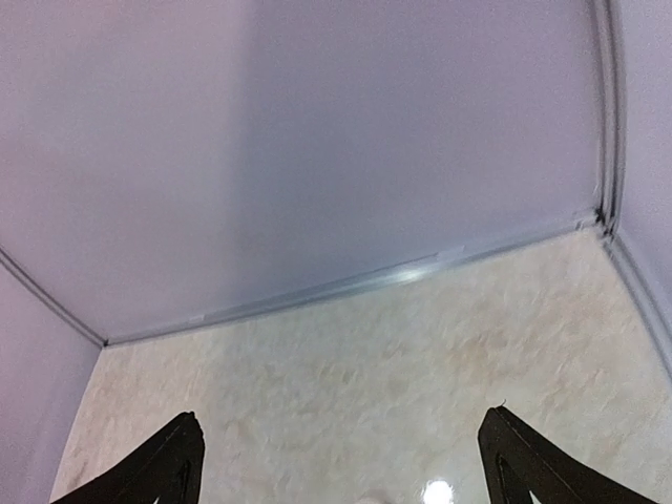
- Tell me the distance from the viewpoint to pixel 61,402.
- Roughly 65.7cm.
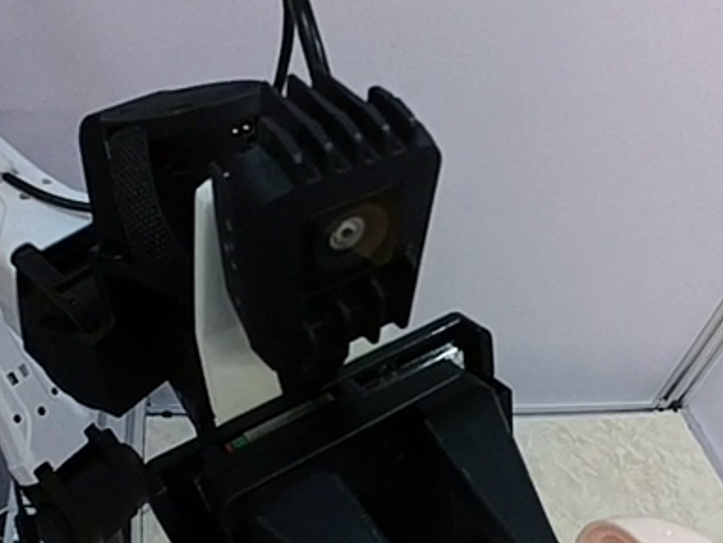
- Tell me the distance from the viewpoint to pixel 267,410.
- Roughly 15.6cm.
